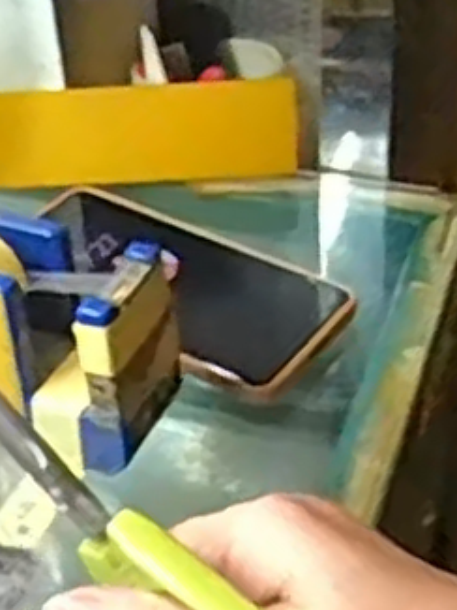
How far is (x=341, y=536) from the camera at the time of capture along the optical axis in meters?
0.293

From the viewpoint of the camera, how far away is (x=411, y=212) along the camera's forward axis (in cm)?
58.1

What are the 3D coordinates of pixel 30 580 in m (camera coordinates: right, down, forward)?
(-0.068, 0.095, 0.406)

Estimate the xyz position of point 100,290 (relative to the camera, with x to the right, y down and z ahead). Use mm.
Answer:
(-45, -5, 407)

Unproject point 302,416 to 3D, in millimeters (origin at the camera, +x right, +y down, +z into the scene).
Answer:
(44, 66, 704)

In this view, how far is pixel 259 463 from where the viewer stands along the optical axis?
0.688 m

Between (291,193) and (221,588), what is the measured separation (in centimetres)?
34.9

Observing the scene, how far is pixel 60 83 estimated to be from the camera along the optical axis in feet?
1.972

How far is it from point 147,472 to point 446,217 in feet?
0.771

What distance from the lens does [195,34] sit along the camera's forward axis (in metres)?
0.684

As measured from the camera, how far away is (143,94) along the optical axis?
0.600 metres

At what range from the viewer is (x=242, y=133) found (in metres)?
0.604

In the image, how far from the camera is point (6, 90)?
2.005ft

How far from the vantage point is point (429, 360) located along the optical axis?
1.637 feet
